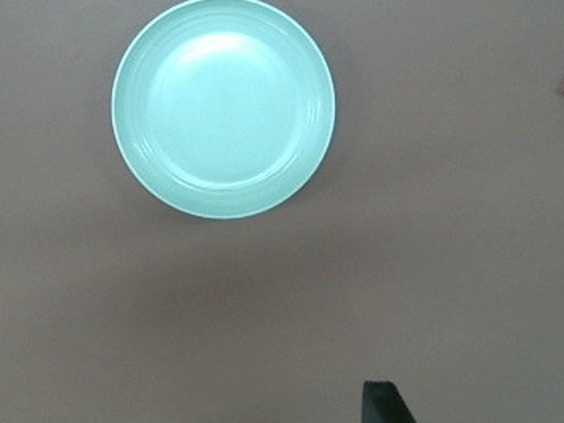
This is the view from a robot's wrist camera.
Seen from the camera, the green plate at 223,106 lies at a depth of 561 millimeters.
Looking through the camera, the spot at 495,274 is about 629 millimeters away.
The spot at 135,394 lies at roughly 625 millimeters from the camera.
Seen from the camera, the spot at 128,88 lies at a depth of 537 millimeters.
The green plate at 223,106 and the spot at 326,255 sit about 173 millimeters from each other.
